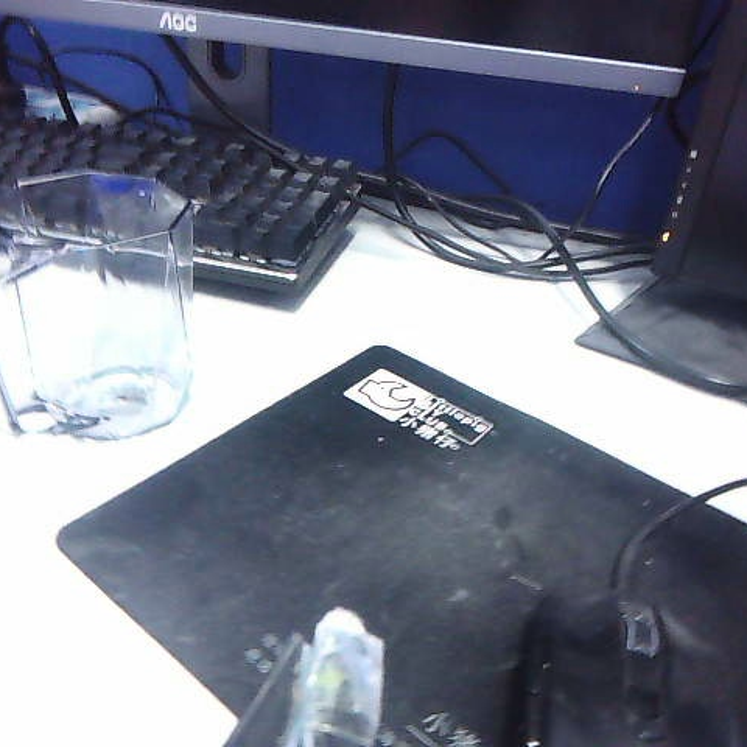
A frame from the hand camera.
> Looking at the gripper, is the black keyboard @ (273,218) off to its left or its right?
left
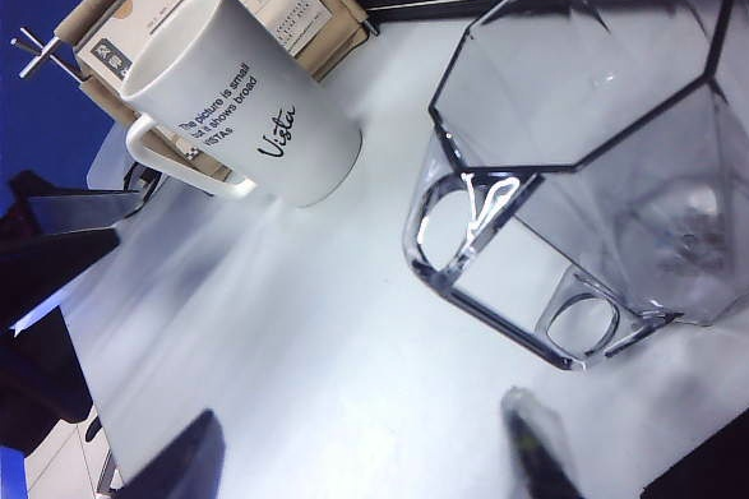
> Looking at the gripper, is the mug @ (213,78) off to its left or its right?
left
